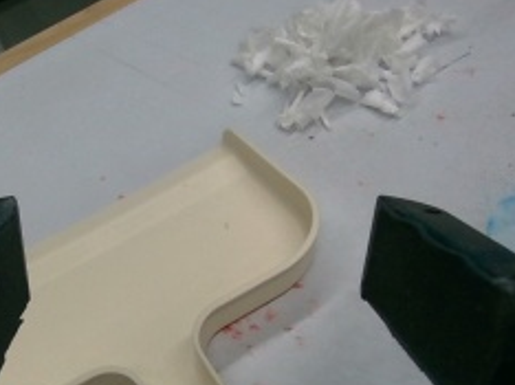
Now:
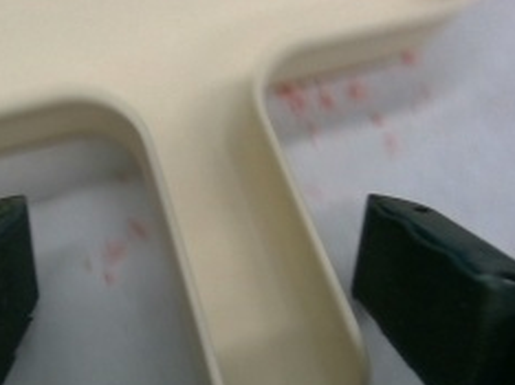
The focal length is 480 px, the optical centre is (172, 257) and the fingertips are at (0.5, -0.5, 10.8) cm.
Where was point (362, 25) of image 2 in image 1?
[258, 278]
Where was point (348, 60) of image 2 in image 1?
[264, 299]
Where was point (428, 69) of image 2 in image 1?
[312, 287]
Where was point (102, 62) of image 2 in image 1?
[116, 344]
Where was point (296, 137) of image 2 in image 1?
[240, 354]
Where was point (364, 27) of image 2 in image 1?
[260, 279]
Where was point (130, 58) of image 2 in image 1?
[131, 337]
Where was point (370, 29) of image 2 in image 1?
[264, 279]
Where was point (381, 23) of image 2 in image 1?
[270, 273]
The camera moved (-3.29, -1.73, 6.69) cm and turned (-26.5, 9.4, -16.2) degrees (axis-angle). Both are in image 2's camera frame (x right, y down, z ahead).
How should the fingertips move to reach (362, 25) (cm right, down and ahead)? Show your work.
Same point in image 1: (258, 278)
Lens distortion: small
Without the rotation = (258, 278) rotated by (26.5, -9.4, 16.2) degrees = (205, 62)
Parallax in x = 205 - 362 = -157 px
Pixels from centre = 205 - 172 = 33 px
Depth = (focal length * move right - pixels from centre * move ahead) / parallax = (480 * (-3.29) - 33 * 6.69) / (-157) = (-1579.2 - 220.77) / (-157) = -1799.97 / (-157) = 11.5 cm
Right of the camera = (x - centre x) * depth / focal length = (362 - 172) * 11.5 / 480 = 4.6 cm
Down from the camera = (y - centre y) * depth / focal length = (25 - 257) * 11.5 / 480 = -5.6 cm
Offset = (right, down, depth) - fingertips = (4.6, -5.6, 11.5) - (0.5, -0.5, 10.8) = (4.1, -5.1, 0.7) cm
Would the fingertips close on that exact spot? no
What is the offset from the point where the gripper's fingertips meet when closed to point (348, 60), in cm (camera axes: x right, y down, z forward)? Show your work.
Same point in image 1: (264, 299)
Lens distortion: small
Without the rotation = (264, 299) rotated by (26.5, -9.4, 16.2) degrees = (204, 86)
Parallax in x = 204 - 348 = -144 px
Pixels from centre = 204 - 172 = 32 px
Depth = (focal length * move right - pixels from centre * move ahead) / parallax = (480 * (-3.29) - 32 * 6.69) / (-144) = (-1579.2 - 214.08) / (-144) = -1793.28 / (-144) = 12.5 cm
Right of the camera = (x - centre x) * depth / focal length = (348 - 172) * 12.5 / 480 = 4.6 cm
Down from the camera = (y - centre y) * depth / focal length = (60 - 257) * 12.5 / 480 = -5.1 cm
Offset = (right, down, depth) - fingertips = (4.6, -5.1, 12.5) - (0.5, -0.5, 10.8) = (4.1, -4.6, 1.7) cm
Would the fingertips close on that exact spot? no
